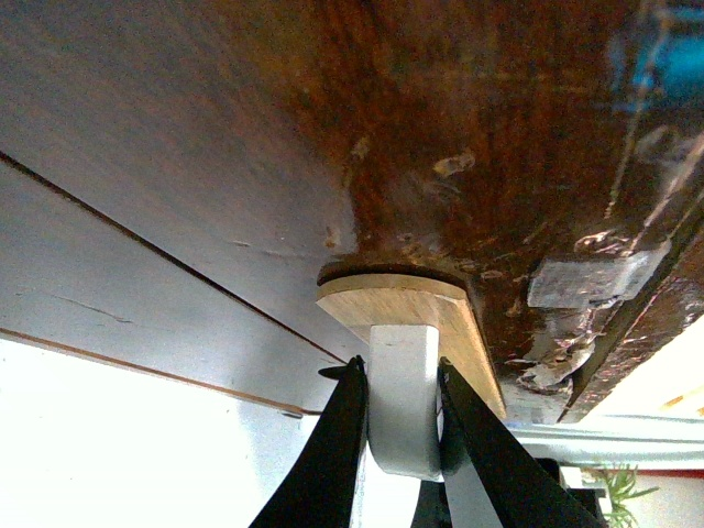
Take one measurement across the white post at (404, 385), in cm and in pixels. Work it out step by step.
Actual size ≈ 3.0 cm
Endpoints: (404, 325), (404, 475)
Apparent size = 475 - 325 = 150 px
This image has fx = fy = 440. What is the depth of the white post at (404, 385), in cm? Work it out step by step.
Depth = focal length × actual size / apparent size = 440 × 3.0 / 150 = 8.8 cm
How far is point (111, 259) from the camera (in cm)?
8.5
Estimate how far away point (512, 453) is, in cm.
7.1
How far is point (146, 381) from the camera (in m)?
0.22
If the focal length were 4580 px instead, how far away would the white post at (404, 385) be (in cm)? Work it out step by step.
Depth = focal length × actual size / apparent size = 4580 × 3.0 / 150 = 91.6 cm
